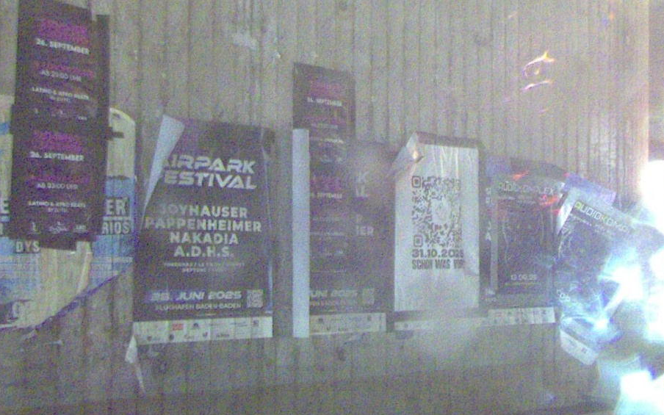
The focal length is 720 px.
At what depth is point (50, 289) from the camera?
8.11ft

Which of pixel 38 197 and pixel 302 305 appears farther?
pixel 302 305

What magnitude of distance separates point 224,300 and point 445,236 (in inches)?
48.5

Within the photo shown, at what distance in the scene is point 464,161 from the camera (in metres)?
3.68

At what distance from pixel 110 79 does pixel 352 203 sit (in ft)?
3.85

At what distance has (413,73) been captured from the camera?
351 centimetres

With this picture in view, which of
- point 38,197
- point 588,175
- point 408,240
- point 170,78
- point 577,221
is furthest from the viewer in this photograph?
point 588,175

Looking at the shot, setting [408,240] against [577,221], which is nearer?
[408,240]

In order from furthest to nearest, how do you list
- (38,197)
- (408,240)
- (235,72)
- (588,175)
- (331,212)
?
1. (588,175)
2. (408,240)
3. (331,212)
4. (235,72)
5. (38,197)

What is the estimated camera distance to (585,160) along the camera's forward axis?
168 inches

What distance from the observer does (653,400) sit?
6894 mm

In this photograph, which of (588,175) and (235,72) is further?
(588,175)

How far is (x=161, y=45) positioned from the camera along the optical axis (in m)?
2.77

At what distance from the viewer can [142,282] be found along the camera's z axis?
2.66 m

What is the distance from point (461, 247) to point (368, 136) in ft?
2.54

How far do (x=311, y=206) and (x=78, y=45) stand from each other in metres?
1.12

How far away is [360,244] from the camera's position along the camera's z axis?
3258mm

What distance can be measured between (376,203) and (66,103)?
1440 millimetres

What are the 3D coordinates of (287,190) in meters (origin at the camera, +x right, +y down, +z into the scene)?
(-0.19, -0.07, 3.04)

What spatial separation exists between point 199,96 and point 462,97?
1.45m

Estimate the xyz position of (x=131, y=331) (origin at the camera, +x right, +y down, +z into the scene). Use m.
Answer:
(-0.74, 0.44, 2.62)

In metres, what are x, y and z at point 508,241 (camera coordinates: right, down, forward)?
(0.92, 0.17, 3.85)

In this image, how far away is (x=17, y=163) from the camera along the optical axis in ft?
7.97
